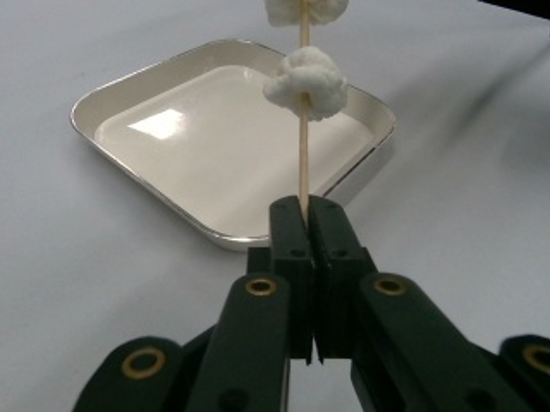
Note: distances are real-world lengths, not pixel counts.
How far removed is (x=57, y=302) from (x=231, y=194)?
93 mm

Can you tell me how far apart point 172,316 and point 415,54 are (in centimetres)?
31.0

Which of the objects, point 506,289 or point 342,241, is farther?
point 506,289

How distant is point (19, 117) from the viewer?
0.225 m

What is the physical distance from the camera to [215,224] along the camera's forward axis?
182 mm

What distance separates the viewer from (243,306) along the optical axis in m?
0.066

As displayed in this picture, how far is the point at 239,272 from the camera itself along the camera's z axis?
0.547 ft

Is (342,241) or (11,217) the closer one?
(342,241)

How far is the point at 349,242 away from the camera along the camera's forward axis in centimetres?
8.3

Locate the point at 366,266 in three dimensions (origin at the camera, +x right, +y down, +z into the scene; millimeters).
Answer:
(19, 13, 78)

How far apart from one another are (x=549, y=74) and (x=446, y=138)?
0.162m

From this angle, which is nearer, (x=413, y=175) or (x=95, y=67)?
(x=413, y=175)

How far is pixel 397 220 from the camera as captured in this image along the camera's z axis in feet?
0.650

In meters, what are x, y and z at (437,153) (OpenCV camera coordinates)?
(0.103, -0.033, 0.240)

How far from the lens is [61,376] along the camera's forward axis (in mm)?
131

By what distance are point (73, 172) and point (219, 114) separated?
0.095 m

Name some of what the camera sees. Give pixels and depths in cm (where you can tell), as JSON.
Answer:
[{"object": "thin wooden skewer", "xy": [303, 162]}, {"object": "tray", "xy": [196, 170], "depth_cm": 20.6}]

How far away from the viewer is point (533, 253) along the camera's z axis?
0.192 m
